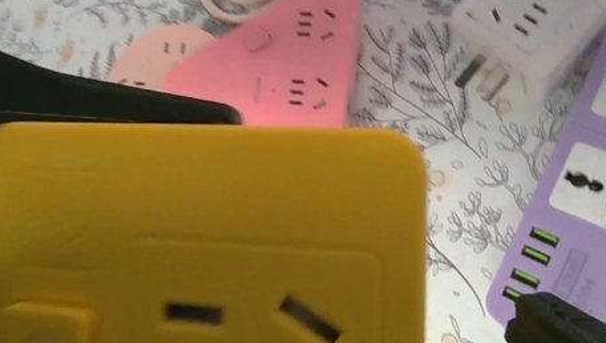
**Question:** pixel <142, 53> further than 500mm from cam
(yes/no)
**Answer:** No

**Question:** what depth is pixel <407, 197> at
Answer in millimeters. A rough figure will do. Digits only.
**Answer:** 66

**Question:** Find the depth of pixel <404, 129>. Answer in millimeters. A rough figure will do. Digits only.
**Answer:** 351

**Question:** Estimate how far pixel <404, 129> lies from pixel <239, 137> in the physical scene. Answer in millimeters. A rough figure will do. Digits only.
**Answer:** 291

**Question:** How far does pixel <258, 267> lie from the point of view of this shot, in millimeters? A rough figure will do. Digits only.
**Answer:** 68

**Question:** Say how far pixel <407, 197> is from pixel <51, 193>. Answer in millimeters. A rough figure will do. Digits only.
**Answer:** 44

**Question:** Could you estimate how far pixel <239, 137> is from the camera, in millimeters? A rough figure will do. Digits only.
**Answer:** 69

